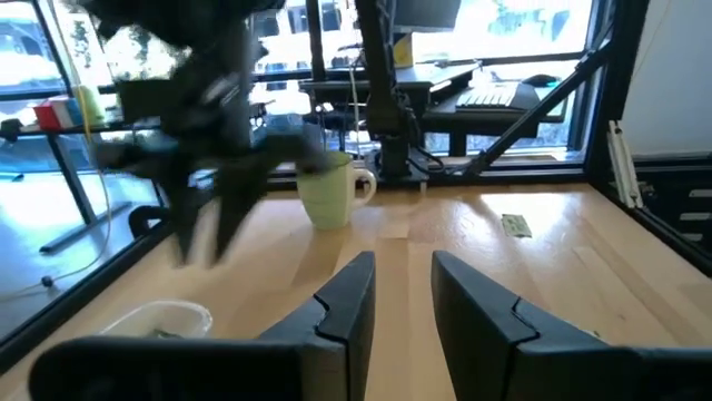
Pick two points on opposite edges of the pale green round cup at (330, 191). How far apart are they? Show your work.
Actual size: about 10.0 cm
Edges: (308, 214), (354, 168)
Apparent size = sqrt((354 - 308)^2 + (214 - 168)^2) = 65 px
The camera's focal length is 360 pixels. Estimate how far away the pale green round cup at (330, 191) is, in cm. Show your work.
Distance from the camera = focal length * actual size / apparent size = 360 * 10.0 / 65 = 55.4 cm
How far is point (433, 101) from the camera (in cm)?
108.2
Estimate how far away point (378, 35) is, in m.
0.56
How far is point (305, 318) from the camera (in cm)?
6.5
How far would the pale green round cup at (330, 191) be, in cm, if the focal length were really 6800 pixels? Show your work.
Distance from the camera = focal length * actual size / apparent size = 6800 * 10.0 / 65 = 1046.2 cm
